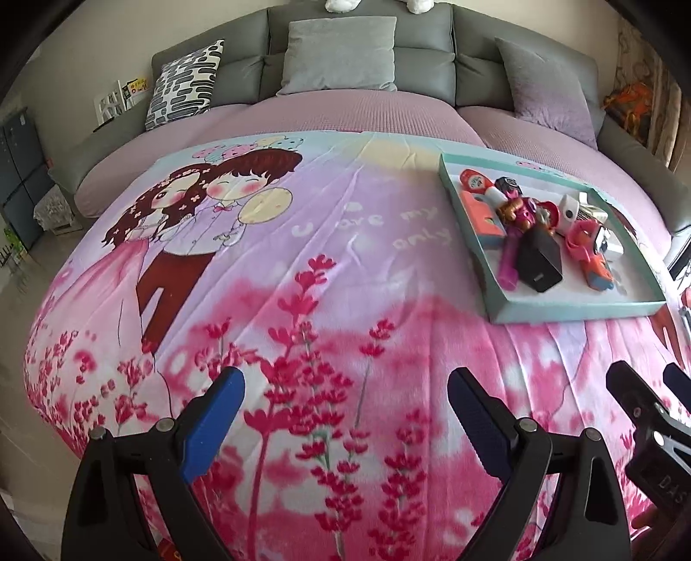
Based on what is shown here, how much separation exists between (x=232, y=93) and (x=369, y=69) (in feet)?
1.969

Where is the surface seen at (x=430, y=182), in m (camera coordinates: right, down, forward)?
(0.107, -0.142, 0.295)

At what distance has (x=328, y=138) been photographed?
39.1 cm

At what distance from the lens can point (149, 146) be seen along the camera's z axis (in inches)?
24.58

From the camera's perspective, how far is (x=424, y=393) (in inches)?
5.89

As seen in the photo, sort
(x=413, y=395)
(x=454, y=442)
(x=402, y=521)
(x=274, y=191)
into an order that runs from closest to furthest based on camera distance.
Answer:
(x=402, y=521) → (x=454, y=442) → (x=413, y=395) → (x=274, y=191)

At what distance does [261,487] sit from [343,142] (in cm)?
44.2

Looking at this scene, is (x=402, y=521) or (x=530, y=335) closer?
(x=402, y=521)

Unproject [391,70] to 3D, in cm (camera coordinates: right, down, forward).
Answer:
(15.9, -76.6, 64.4)

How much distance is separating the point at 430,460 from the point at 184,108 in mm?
1266

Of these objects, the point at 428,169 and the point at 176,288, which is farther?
the point at 428,169

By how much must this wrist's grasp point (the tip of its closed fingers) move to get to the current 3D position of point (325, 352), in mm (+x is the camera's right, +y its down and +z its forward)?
(-12, 1, 42)

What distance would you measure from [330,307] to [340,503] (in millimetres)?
133

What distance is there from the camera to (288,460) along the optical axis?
128 millimetres

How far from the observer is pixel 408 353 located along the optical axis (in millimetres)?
168

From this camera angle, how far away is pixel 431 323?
0.182m

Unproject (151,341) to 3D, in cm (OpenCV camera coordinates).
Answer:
(-16.2, 3.7, 17.8)

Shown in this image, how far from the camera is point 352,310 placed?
19.3 cm

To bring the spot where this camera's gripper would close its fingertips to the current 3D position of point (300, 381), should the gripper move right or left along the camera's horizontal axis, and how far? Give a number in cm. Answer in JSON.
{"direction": "left", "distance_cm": 2.7}

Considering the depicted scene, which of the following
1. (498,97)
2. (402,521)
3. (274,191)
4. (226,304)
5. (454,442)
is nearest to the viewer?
(402,521)

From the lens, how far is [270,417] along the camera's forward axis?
0.145 m

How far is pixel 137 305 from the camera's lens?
201mm

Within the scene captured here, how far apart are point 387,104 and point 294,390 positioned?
27.28 inches

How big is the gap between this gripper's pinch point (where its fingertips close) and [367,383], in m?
0.035

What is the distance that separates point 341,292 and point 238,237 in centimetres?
12.9

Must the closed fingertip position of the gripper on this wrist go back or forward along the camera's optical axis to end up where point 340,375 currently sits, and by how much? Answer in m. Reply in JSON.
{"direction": "forward", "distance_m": 0.031}

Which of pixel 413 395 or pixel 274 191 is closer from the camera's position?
pixel 413 395
